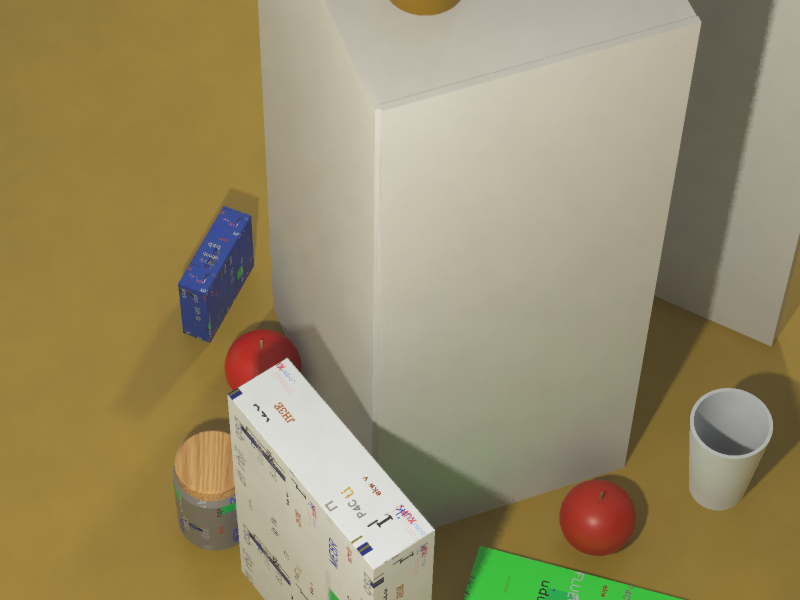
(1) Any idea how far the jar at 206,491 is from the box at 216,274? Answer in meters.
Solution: 0.22 meters
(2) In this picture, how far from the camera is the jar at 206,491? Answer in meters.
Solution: 1.95 meters
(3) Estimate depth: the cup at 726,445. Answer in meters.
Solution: 2.06 meters
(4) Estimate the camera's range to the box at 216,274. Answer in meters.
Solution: 2.09 meters
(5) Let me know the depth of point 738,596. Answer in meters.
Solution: 2.01 meters
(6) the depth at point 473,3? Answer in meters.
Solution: 1.62 meters
